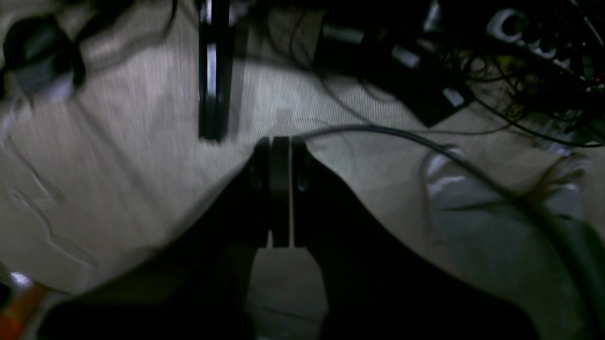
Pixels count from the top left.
Estimate depth: the point at (x=534, y=28). 440 millimetres
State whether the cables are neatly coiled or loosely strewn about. Loosely strewn about
How far does the camera sit from the point at (x=173, y=172)? 774 millimetres
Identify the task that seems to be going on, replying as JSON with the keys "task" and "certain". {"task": "possibly handling or sorting cables and electronic items", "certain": false}
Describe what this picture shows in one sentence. A dim, blurry view past a dark gripper shows a pale surface scattered with black cables and dark electronic-looking items, with a pale, crumpled-looking item at the right.
Give the depth of the point at (x=5, y=30) relative to the camera. 574 millimetres
